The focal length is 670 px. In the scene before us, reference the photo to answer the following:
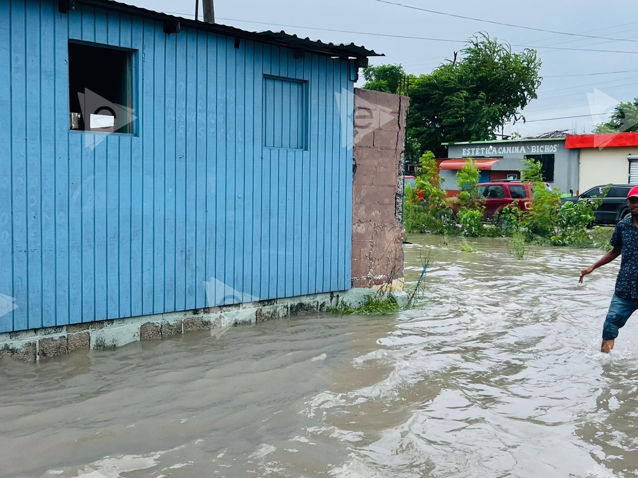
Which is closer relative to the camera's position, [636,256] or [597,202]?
[636,256]

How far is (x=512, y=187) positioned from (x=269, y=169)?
1633 centimetres

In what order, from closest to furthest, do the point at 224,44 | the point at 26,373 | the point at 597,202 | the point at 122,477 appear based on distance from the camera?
1. the point at 122,477
2. the point at 26,373
3. the point at 224,44
4. the point at 597,202

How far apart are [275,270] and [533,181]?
50.6ft

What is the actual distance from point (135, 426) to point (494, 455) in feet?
8.91

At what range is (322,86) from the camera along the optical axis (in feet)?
29.4

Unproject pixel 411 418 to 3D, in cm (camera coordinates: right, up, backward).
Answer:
(76, -148, -550)

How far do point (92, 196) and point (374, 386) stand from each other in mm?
3456

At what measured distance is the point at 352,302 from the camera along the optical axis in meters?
9.62

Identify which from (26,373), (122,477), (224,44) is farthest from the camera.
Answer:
(224,44)

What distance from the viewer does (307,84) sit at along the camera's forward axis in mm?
8825

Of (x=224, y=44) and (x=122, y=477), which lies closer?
(x=122, y=477)

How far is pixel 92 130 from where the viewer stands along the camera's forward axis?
7.30 metres

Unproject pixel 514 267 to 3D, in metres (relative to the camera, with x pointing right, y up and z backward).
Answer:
(4.42, -0.65, -14.90)

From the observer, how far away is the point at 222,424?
5.37 m

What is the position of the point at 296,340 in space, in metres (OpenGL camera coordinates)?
(-0.26, -1.19, -7.93)

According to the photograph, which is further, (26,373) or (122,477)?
(26,373)

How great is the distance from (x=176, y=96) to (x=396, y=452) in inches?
187

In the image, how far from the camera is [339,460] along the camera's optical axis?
4.68 metres

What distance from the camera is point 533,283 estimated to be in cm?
1273

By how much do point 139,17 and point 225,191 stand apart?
2147 mm

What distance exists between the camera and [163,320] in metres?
7.77

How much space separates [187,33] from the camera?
7729 mm
